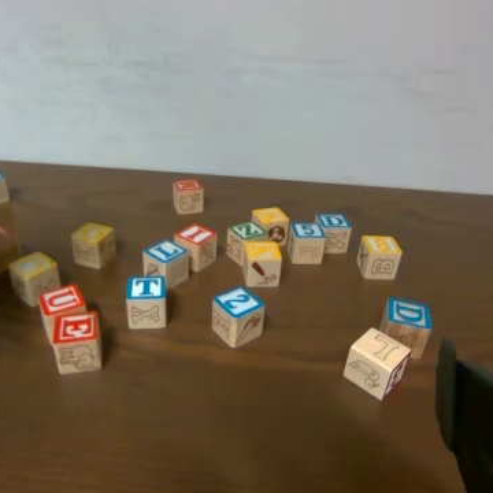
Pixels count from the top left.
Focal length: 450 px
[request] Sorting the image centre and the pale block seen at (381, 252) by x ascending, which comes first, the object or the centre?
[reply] the centre
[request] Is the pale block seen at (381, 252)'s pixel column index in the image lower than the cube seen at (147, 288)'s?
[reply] no
